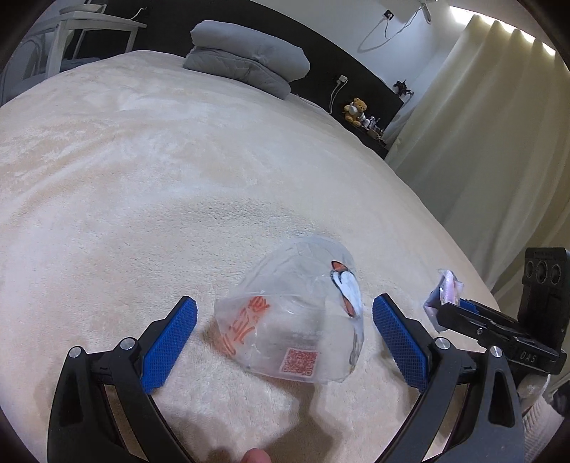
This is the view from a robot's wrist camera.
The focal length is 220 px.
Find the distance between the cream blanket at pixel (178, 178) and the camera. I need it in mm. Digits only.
179
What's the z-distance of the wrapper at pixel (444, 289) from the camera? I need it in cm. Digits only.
14.2
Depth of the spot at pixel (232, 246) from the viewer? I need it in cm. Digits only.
16.3
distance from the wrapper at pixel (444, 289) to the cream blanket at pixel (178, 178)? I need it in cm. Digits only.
24.8
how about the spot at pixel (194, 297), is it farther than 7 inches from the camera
no
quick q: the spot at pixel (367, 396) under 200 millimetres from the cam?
yes
